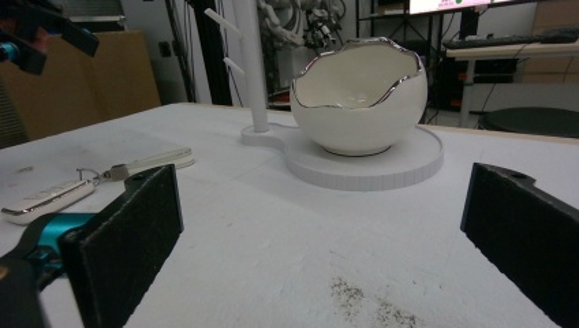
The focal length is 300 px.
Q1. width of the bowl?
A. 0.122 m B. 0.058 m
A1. A. 0.122 m

